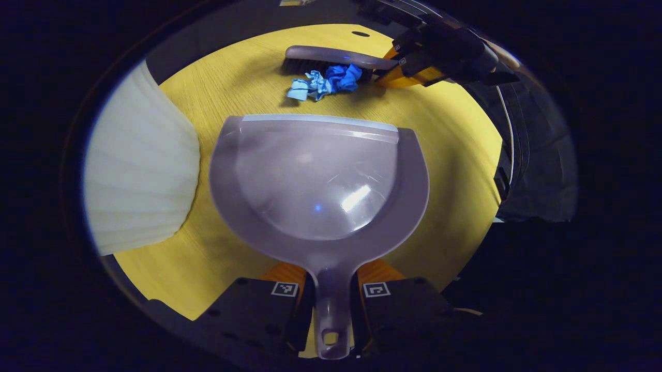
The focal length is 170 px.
**Find the desktop. Give the pixel, then the depth in inches.**
(217, 103), 7 inches

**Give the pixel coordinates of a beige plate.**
no beige plate in this image

